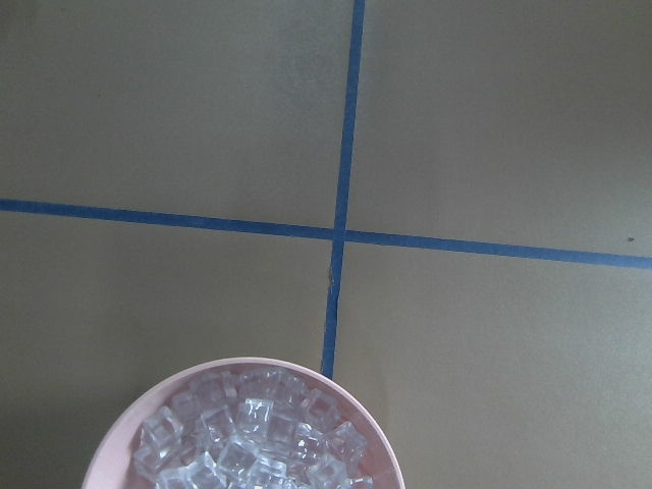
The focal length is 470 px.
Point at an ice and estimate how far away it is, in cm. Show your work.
Location: (320, 410)
Endpoints: (304, 399), (337, 421)
Size in pixels = sqrt((337 - 304)**2 + (421 - 399)**2) = 40 px
True size ~ 3.0 cm
Distance = focal length * true size / size in pixels = 470 * 3.0 / 40 = 35.2 cm
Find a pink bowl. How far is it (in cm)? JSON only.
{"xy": [112, 471], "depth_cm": 31.0}
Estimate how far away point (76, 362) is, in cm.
38.5
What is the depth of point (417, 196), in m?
0.42
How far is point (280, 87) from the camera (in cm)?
42.1
